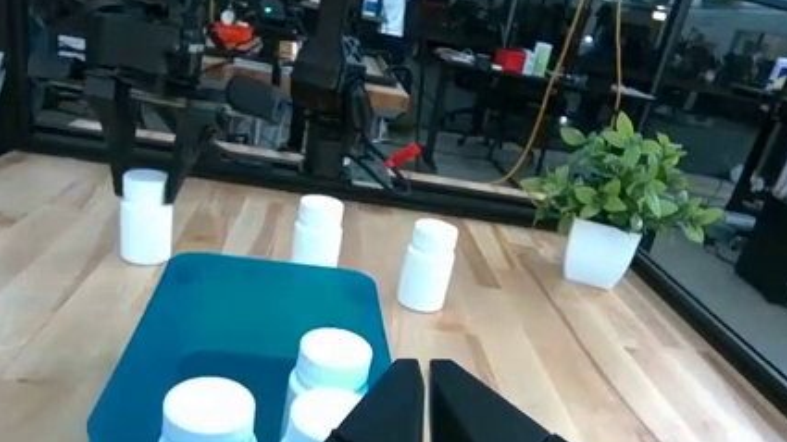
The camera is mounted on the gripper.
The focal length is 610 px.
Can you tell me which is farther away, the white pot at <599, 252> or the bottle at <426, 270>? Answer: The white pot, I'd say.
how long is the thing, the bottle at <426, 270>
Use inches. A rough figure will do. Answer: It comes to about 3 inches.
